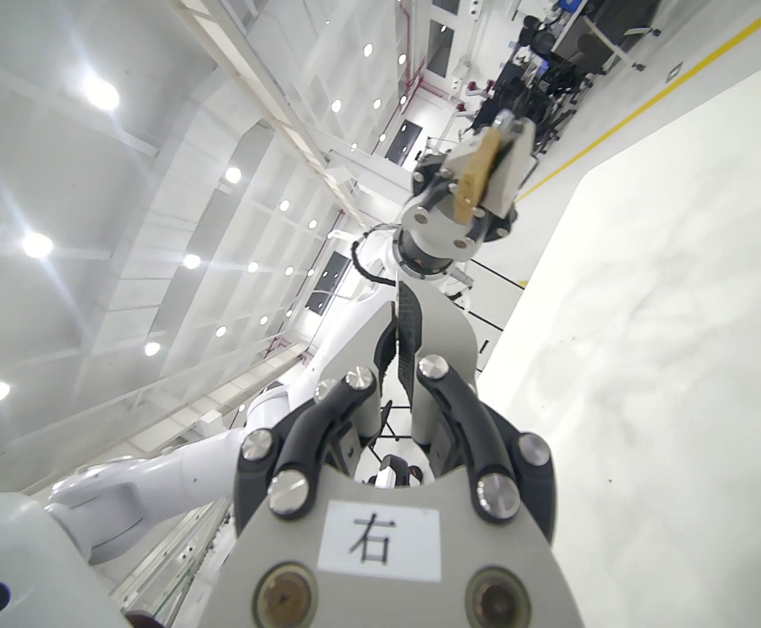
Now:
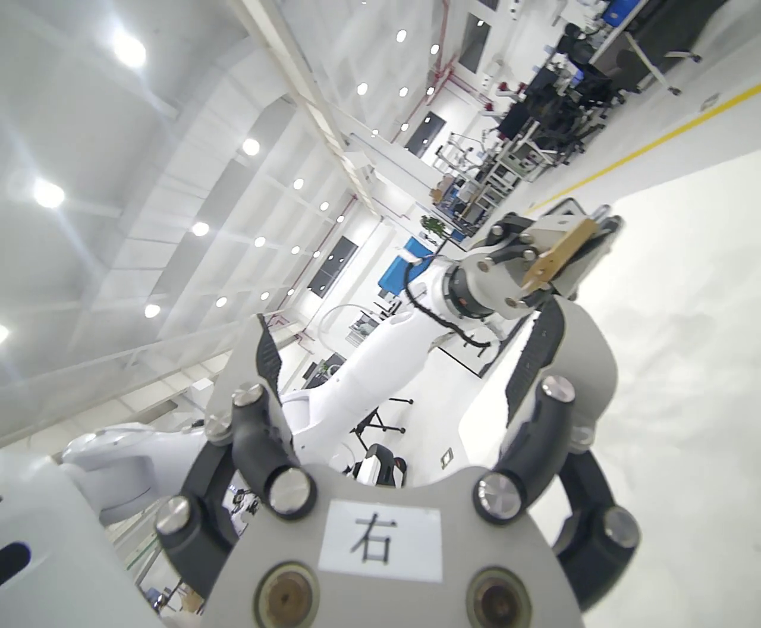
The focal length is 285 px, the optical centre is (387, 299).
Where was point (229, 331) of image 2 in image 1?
[232, 359]
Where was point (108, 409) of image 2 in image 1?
[118, 453]
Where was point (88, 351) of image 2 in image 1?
[92, 396]
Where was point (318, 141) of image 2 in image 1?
[299, 162]
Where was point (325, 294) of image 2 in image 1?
[324, 311]
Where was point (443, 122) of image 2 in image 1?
[420, 129]
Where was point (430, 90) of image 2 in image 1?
[403, 99]
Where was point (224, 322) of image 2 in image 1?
[226, 351]
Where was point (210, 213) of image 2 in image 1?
[199, 245]
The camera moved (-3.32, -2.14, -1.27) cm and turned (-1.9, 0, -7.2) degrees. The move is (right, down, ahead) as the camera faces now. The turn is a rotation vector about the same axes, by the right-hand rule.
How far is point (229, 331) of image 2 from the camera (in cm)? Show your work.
Match in image 1: (232, 359)
Lens distortion: small
Without the rotation = (232, 359) rotated by (1.9, 0, 7.2) degrees = (227, 329)
Shift in x = 227 - 229 = -2 px, too small to triangulate
Depth by eye ≈ 544.6 cm
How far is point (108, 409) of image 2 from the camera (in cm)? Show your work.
Match in image 1: (118, 453)
Lens distortion: too large to triangulate
Depth by eye ≈ 352.8 cm
